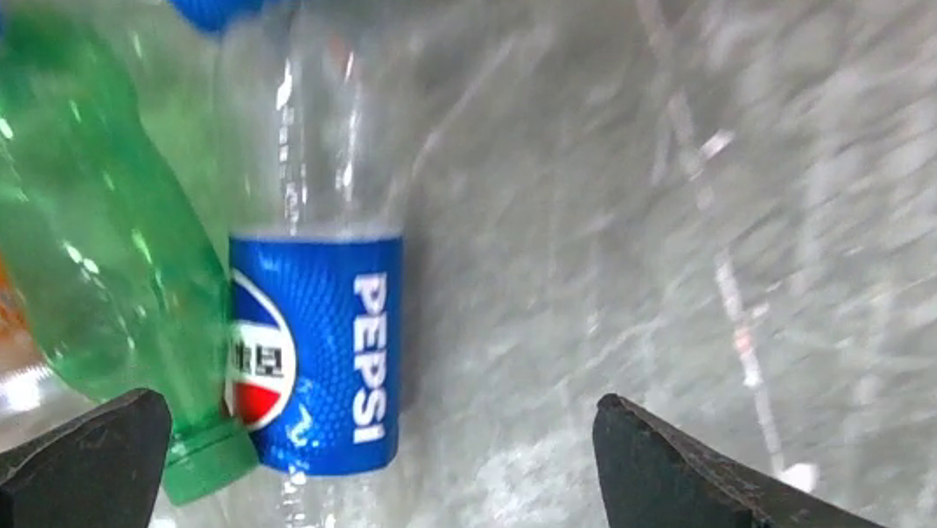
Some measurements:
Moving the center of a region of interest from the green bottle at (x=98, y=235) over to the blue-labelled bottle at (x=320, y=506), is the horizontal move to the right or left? Right.
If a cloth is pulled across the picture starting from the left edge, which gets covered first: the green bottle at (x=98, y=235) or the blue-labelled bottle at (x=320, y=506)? The green bottle.
